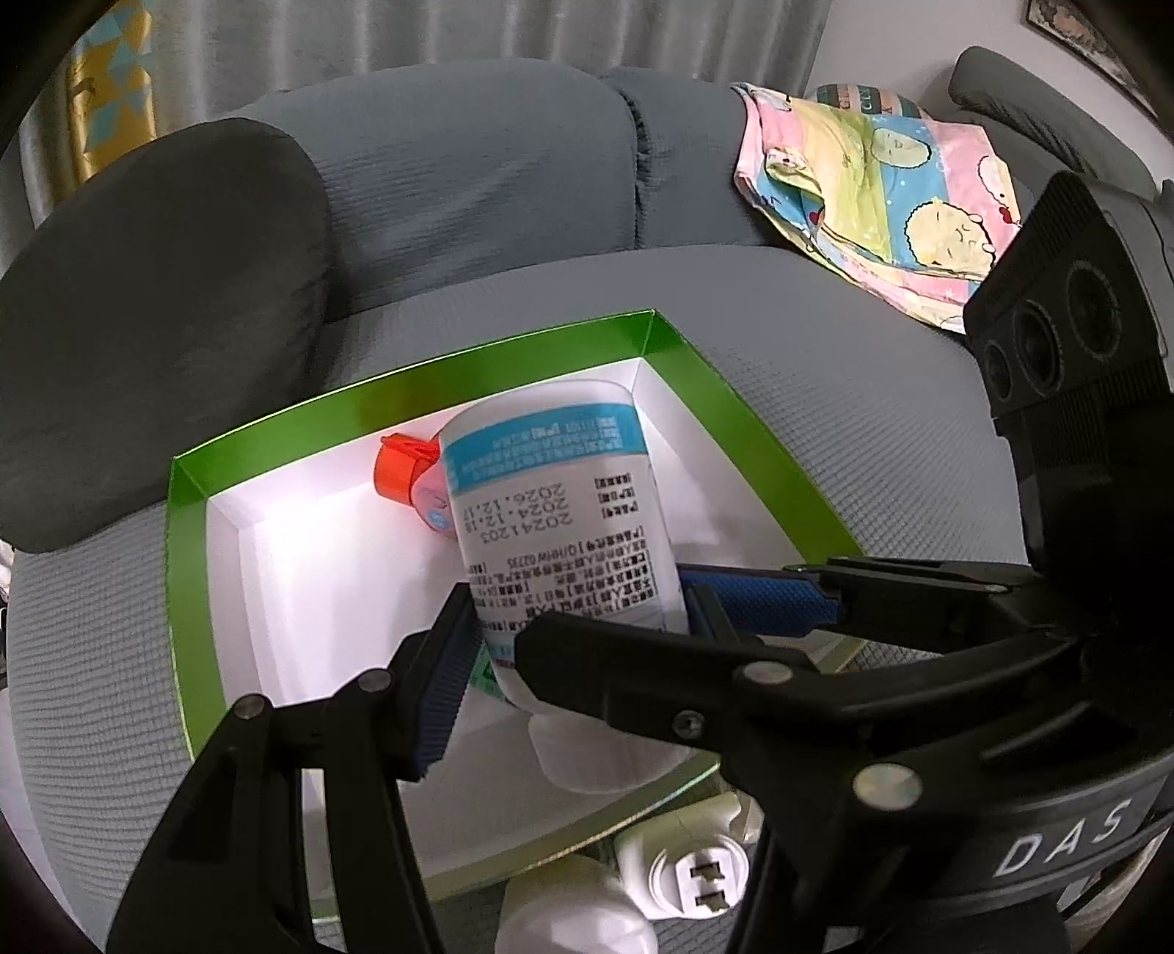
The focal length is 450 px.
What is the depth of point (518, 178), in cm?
36.7
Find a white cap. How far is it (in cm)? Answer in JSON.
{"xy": [588, 756], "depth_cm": 8.5}
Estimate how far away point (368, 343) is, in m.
0.304
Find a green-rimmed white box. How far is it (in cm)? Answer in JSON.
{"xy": [299, 577], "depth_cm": 19.4}
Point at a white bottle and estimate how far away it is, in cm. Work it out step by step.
Location: (548, 468)
Edges: (477, 612), (674, 564)
Apparent span = √((674 - 477)² + (612 - 564)²) = 203 px
Physical span ≈ 4.5 cm
Depth = focal length · physical span / apparent span = 450 · 4.5 / 203 = 10.0 cm
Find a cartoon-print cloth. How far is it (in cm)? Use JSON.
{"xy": [907, 207], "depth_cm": 50.0}
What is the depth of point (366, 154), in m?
0.279
